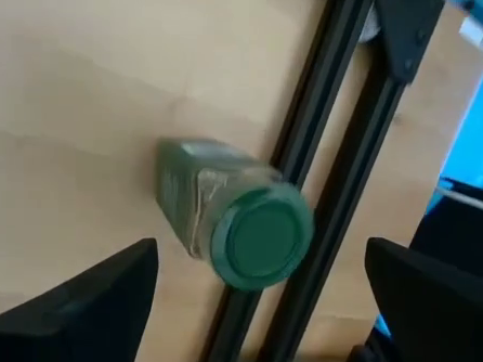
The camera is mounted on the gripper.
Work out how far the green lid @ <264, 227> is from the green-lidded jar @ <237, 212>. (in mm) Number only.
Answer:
13
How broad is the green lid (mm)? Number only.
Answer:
44
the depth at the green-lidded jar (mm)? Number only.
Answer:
133
